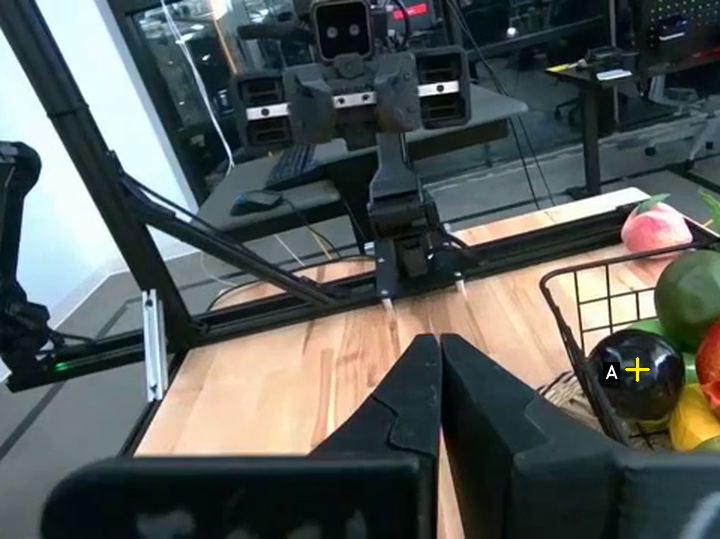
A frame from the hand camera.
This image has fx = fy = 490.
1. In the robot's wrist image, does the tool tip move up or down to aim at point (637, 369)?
down
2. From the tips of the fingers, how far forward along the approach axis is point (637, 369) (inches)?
7.1
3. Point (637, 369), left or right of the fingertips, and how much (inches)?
right 5.7
